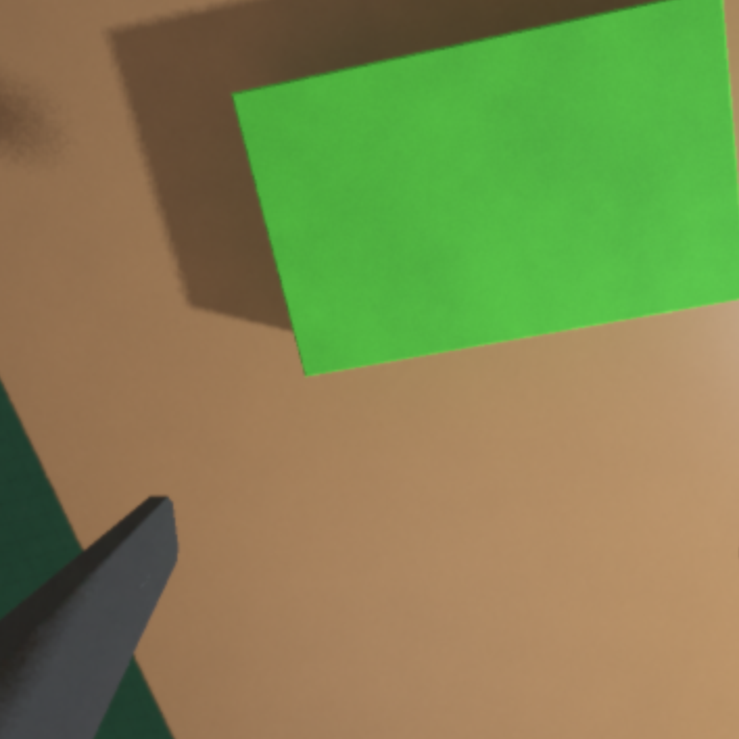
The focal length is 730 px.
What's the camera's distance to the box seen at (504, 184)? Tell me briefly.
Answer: Roughly 211 mm from the viewpoint.
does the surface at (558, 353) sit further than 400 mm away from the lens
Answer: no
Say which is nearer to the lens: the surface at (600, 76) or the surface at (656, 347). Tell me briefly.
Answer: I'd say the surface at (600, 76).
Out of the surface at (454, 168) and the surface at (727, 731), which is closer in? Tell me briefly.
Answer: The surface at (454, 168), by the look of it.
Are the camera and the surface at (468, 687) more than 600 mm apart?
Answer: no
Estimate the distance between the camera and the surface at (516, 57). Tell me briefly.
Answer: 199 mm.
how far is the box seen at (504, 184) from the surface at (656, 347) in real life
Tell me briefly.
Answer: Around 97 mm.
